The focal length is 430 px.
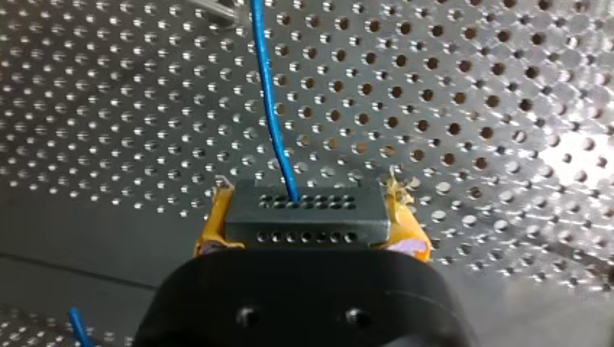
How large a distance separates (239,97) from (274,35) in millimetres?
51

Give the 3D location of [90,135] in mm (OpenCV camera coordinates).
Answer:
(-175, -35, 354)

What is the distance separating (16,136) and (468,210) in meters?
0.370

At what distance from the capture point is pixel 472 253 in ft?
0.987

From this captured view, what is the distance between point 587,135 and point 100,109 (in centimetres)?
34.8

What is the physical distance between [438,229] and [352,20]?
0.504ft

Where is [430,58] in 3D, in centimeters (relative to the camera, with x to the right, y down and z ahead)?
(8.1, -7.8, 28.3)

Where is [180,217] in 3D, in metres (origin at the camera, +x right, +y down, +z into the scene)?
(-0.101, 0.032, 0.349)

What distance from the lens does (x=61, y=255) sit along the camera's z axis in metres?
0.384

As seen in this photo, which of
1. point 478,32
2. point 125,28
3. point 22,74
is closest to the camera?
point 478,32

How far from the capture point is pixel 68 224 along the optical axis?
37.6 cm

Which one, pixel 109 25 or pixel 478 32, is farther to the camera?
pixel 109 25

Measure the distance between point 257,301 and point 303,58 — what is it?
247mm

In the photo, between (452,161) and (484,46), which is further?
(452,161)

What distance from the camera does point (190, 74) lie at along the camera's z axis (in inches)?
12.73

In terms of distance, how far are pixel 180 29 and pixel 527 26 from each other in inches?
9.22

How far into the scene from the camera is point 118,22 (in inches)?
13.01

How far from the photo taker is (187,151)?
336 millimetres

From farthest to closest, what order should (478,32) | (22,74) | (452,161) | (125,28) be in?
(22,74) → (125,28) → (452,161) → (478,32)

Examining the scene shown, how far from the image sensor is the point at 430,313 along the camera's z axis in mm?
74

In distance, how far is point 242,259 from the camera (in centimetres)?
8.6

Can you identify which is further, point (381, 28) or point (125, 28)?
point (125, 28)

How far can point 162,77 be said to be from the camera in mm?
330
